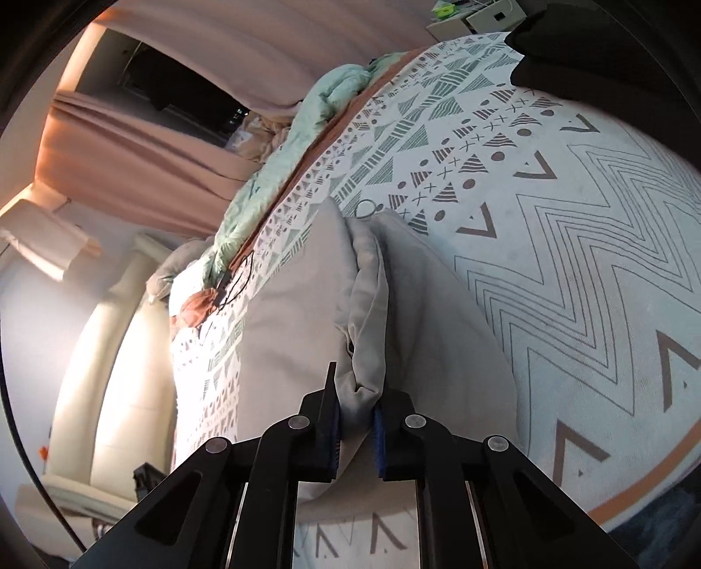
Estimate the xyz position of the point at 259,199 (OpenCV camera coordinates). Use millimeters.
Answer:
(-397, -444, 1032)

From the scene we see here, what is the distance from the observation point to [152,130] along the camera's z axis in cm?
94.7

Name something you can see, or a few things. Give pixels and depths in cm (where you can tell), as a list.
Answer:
- mint green quilt (280,166): 101.6 cm
- thin black cable (248,280)

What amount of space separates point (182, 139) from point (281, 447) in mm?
1624

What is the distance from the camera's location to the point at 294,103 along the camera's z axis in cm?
110.0

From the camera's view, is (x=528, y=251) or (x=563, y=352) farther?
(x=528, y=251)

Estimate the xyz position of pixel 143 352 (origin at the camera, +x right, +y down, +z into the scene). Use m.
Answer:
(-1.100, 0.245, 1.086)

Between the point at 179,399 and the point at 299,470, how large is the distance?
1.156 metres

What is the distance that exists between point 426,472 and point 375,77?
45.49 inches

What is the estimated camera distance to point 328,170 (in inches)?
23.54

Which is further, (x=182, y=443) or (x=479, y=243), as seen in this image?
(x=182, y=443)

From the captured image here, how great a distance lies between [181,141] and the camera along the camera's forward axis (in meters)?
1.050

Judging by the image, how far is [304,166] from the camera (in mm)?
797

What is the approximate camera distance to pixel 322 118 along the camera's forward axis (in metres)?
0.840

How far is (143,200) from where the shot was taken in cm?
129.1

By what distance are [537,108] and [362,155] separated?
1.175ft

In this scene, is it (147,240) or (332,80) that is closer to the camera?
(332,80)

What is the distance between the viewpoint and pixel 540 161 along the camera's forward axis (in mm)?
172
